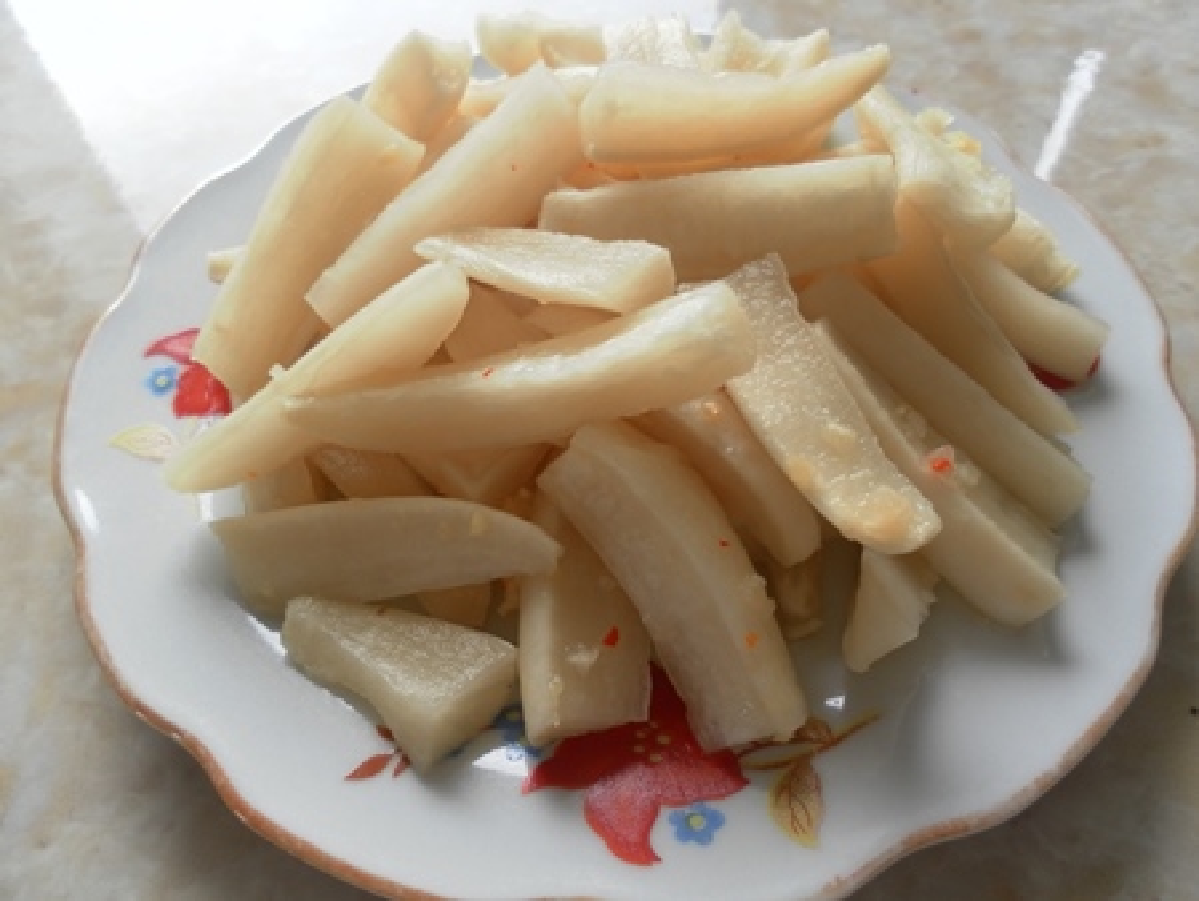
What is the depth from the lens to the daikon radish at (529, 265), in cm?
16.8
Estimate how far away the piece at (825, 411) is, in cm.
16.1
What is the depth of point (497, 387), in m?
0.15
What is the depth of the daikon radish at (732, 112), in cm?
18.5
